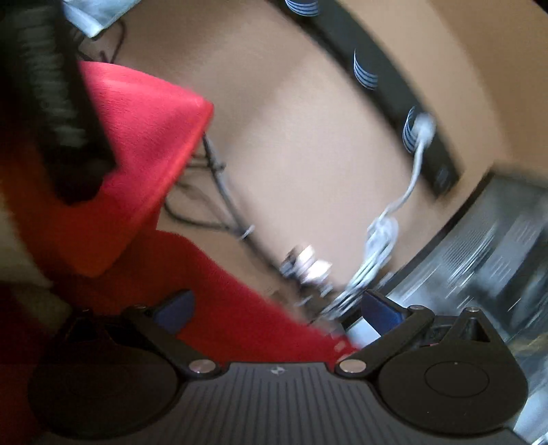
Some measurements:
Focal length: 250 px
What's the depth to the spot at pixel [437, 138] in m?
About 0.367 m.
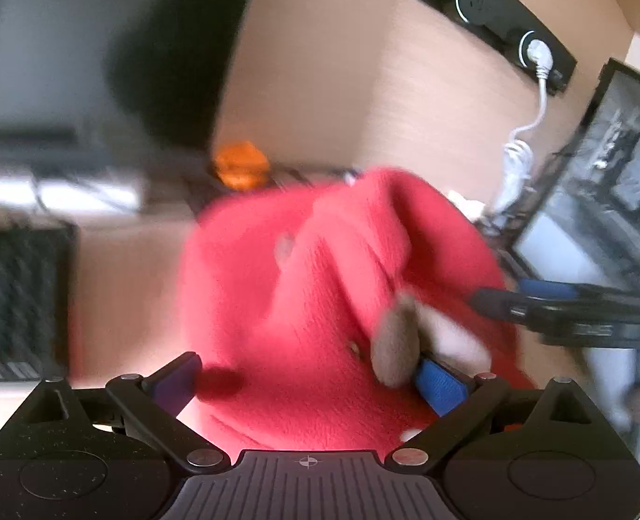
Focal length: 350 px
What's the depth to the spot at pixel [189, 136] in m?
About 0.233 m.
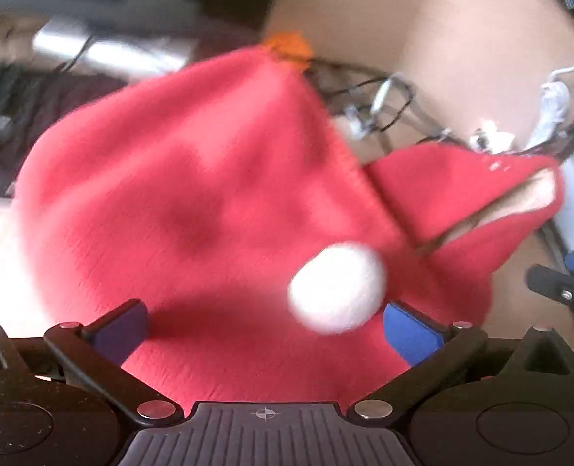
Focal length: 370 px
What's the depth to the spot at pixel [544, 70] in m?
About 0.417 m.
